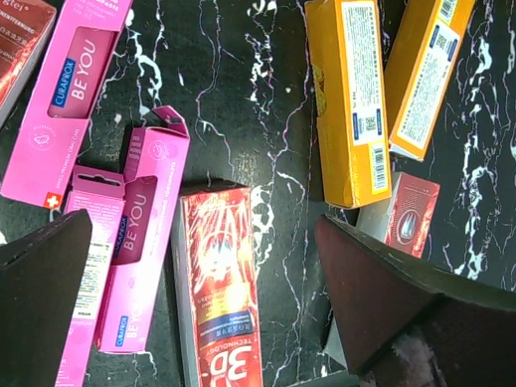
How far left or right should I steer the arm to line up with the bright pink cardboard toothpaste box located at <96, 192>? Left: 7.4 cm.
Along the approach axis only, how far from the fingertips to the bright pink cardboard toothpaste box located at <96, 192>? 7.6 cm.
